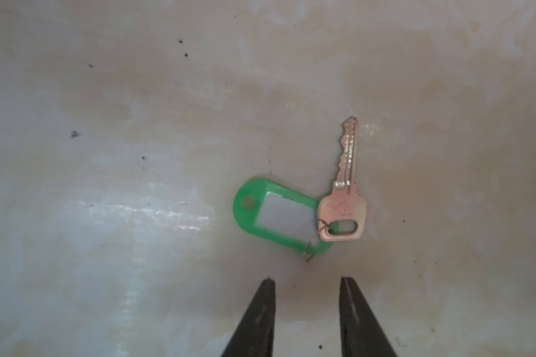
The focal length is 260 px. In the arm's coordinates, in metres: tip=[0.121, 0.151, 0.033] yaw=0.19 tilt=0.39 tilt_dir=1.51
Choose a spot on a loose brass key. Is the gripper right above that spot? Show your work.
Loose brass key: at (345, 181)
Where the gripper would land: (298, 256)
Error right in the picture ≈ 0.022 m
Error up in the picture ≈ 0.031 m
Picture right, in the arm's axes = (cos(yaw), sin(yaw)) = (cos(0.19), sin(0.19)) = (0.982, 0.189)
Picture up, in the arm's axes = (-sin(yaw), cos(yaw)) = (-0.189, 0.982)
Move = error right · picture right + error up · picture up = 0.022 · (0.982, 0.189) + 0.031 · (-0.189, 0.982) = (0.016, 0.035) m
New position = tip + move = (0.121, 0.151) + (0.016, 0.035) = (0.137, 0.186) m
Distance to move = √(0.016² + 0.035²) = 0.038 m
Lined up (within 0.02 m)? 0.038 ≥ 0.02, so no
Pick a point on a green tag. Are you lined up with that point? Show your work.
Green tag: at (277, 218)
Where the gripper would land: (298, 256)
Error right in the picture ≈ -0.009 m
Error up in the picture ≈ 0.017 m
Picture right, in the arm's axes = (cos(yaw), sin(yaw)) = (cos(0.19), sin(0.19)) = (0.982, 0.189)
Picture up, in the arm's axes = (-sin(yaw), cos(yaw)) = (-0.189, 0.982)
Move = error right · picture right + error up · picture up = -0.009 · (0.982, 0.189) + 0.017 · (-0.189, 0.982) = (-0.012, 0.015) m
New position = tip + move = (0.121, 0.151) + (-0.012, 0.015) = (0.109, 0.166) m
Distance to move = √((-0.012)² + 0.015²) = 0.019 m
Lined up (within 0.02 m)? 0.019 < 0.02, so yes
